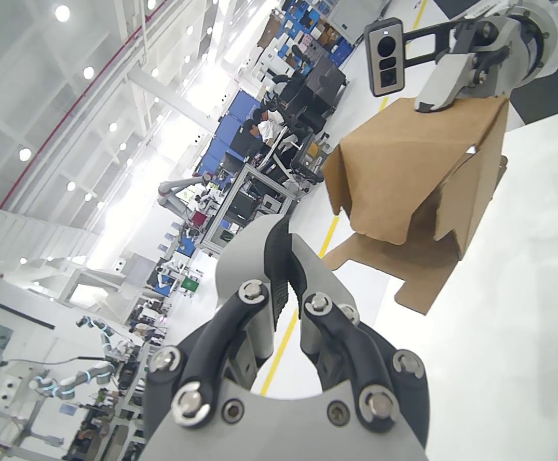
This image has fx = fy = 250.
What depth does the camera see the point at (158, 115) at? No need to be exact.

Roughly 332 inches from the viewpoint.

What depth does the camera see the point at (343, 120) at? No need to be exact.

Roughly 142 inches from the viewpoint.

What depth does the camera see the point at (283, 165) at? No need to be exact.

Roughly 134 inches from the viewpoint.

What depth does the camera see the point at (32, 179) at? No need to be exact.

Roughly 262 inches from the viewpoint.

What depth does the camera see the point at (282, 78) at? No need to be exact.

Roughly 166 inches from the viewpoint.

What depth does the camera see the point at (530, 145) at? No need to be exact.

Roughly 19 inches from the viewpoint.

